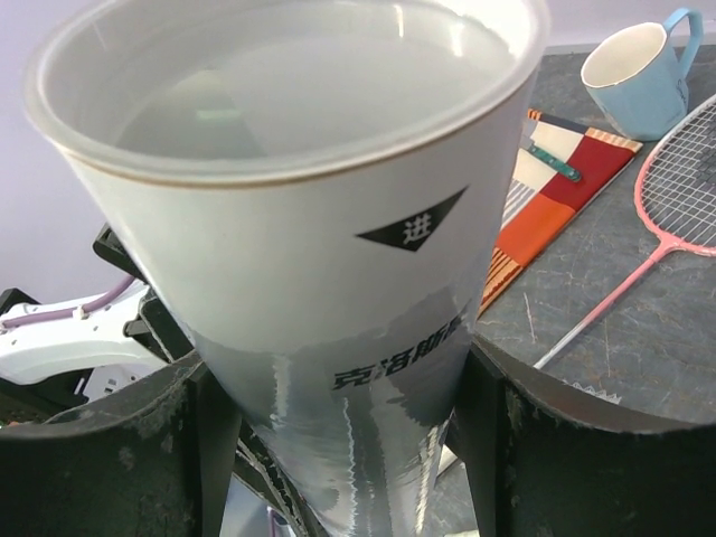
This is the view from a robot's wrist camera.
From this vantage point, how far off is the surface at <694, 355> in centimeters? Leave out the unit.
37.6

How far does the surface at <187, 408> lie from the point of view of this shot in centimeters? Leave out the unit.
9.2

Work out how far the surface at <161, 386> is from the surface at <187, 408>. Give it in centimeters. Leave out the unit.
0.7

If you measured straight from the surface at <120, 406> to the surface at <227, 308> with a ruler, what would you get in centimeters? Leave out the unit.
3.1

